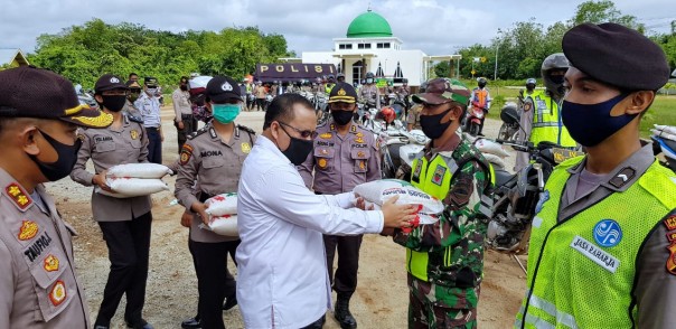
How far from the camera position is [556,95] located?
4.82 metres

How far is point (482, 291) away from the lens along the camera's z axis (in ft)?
14.4

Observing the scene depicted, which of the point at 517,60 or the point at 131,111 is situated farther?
the point at 517,60

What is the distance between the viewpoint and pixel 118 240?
352 centimetres

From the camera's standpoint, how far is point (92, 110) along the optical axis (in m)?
1.88

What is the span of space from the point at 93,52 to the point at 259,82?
10.5 m

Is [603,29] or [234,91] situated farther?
[234,91]

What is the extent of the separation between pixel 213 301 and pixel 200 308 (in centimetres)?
14

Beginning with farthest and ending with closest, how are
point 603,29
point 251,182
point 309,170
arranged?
point 309,170 → point 251,182 → point 603,29

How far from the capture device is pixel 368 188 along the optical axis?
2557mm

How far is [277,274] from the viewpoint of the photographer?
7.13 feet

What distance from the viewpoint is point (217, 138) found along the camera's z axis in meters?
3.46

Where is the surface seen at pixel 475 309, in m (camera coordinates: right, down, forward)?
(0.75, 0.79, 2.49)

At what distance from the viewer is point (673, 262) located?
112 centimetres

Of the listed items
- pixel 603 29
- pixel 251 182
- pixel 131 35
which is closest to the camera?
pixel 603 29

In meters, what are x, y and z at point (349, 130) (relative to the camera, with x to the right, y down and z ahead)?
(0.11, -0.31, 4.18)

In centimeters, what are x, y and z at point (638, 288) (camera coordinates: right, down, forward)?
(78, 32, 119)

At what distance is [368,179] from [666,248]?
3.12m

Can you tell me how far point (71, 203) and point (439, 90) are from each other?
6672 millimetres

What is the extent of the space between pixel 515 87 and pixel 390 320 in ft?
145

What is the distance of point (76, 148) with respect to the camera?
1.74m

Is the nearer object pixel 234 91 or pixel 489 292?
pixel 234 91

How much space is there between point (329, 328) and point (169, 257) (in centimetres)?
228
